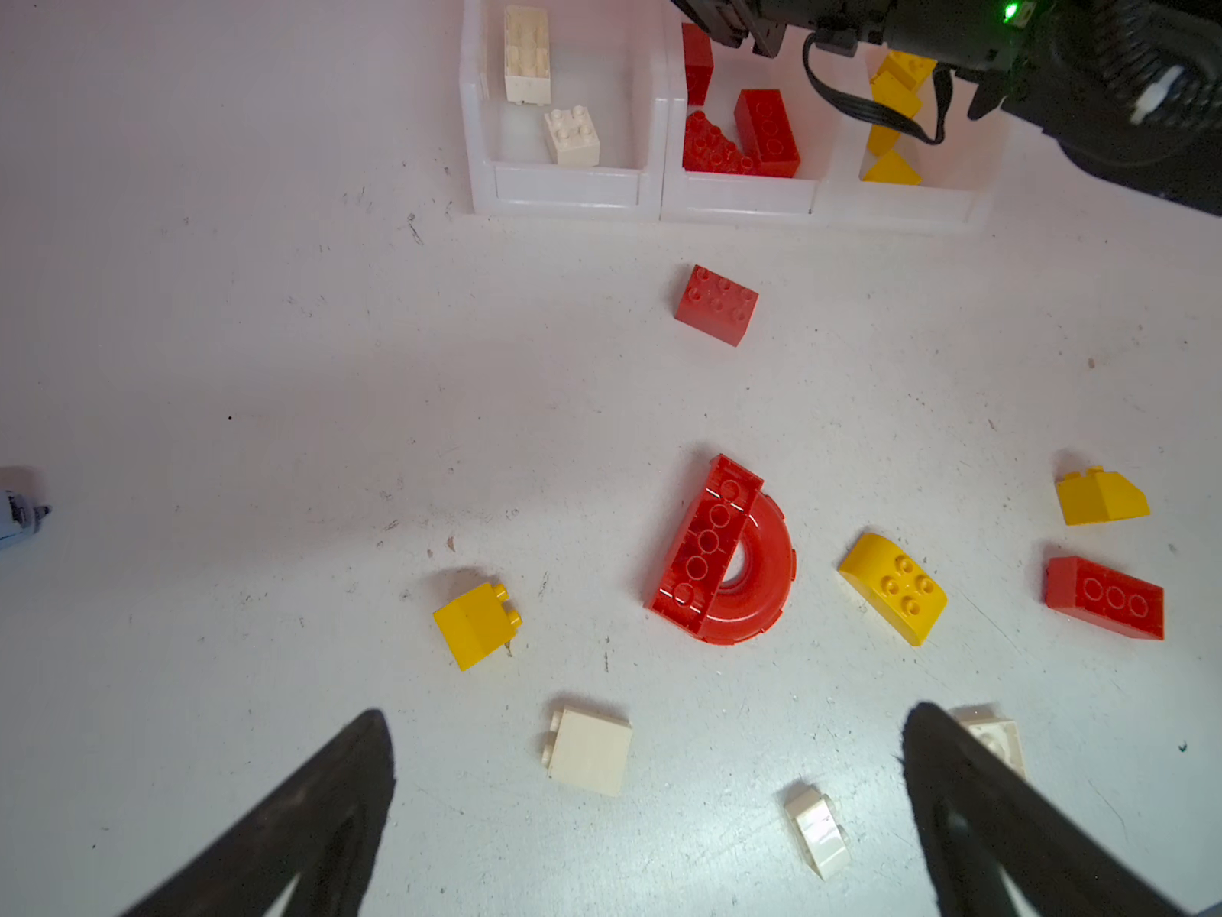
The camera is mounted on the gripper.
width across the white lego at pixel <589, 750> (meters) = 0.044
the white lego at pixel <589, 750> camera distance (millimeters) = 267
